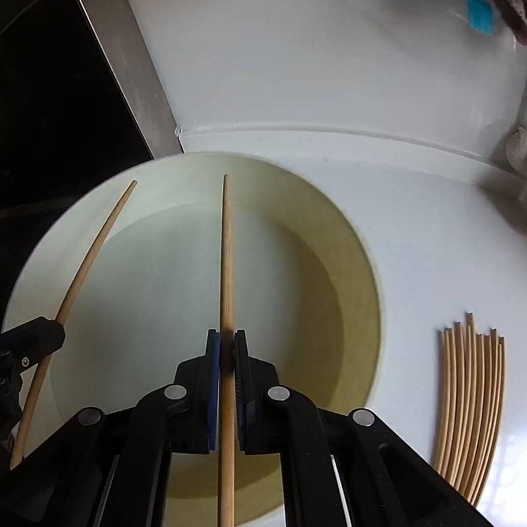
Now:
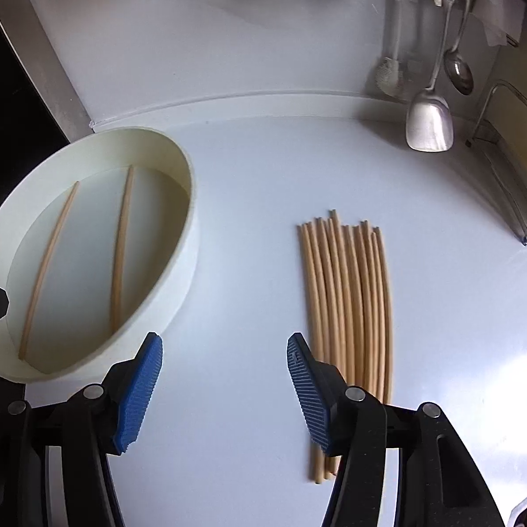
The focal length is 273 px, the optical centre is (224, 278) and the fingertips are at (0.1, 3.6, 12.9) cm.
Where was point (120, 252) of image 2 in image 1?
[227, 321]
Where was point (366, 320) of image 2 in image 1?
[479, 447]
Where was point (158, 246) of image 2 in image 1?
[286, 328]
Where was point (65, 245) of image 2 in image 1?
[143, 289]
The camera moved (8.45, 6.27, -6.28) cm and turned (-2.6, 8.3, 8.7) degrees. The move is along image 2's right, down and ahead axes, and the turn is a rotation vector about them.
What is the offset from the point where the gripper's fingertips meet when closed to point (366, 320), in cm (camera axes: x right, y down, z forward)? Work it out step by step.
Same point in image 1: (479, 447)
Lens distortion: too large to triangulate
Estimated depth: about 21.1 cm
Right of the camera: about 12.2 cm
Down from the camera: about 3.7 cm
From the fingertips = (right, down, depth) - fingertips = (12.2, 3.7, 21.1) - (0.1, 3.6, 12.9) = (12.1, 0.1, 8.2) cm
Is that point where the fingertips would close? no
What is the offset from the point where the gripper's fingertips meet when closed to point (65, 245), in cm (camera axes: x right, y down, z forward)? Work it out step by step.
Same point in image 1: (143, 289)
Lens distortion: too large to triangulate
Estimated depth: about 27.3 cm
Right of the camera: about -18.2 cm
Down from the camera: about -3.8 cm
From the fingertips = (right, down, depth) - fingertips = (-18.2, -3.8, 27.3) - (0.1, 3.6, 12.9) = (-18.3, -7.4, 14.4) cm
Is that point where the fingertips would close? no
